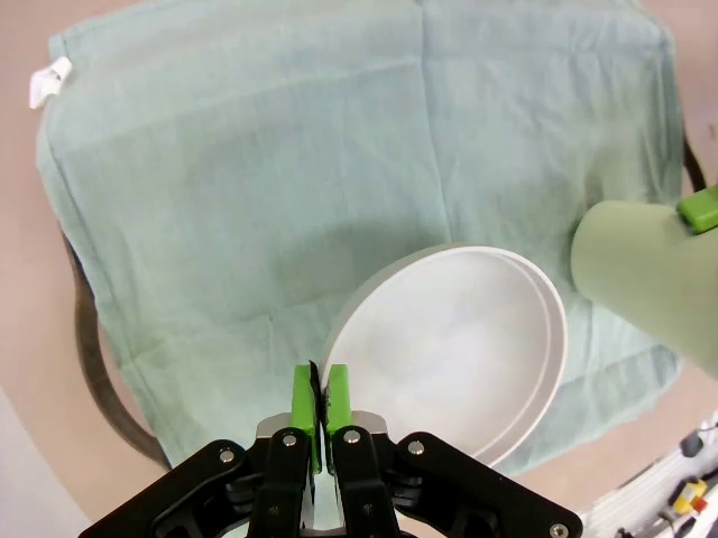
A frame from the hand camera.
The distance from the bowl at [449, 349] to point [239, 511] is 12.0 cm.
The distance from point [267, 376] to point [92, 474] is 16.3 cm.
The distance from point [625, 498] to point [97, 65] is 97.3 cm.
The distance from point [665, 197] to point [487, 487] is 28.1 cm.
The range from the camera to the bowl at [449, 349] is 18.3 cm.
The distance from the camera to point [239, 511] comes out to 9.6 cm.
Between point [487, 487] and point [267, 376], the more distant from the lens is point [267, 376].
Weighing point [97, 65] against point [665, 197] for camera distance, the nearer is point [97, 65].
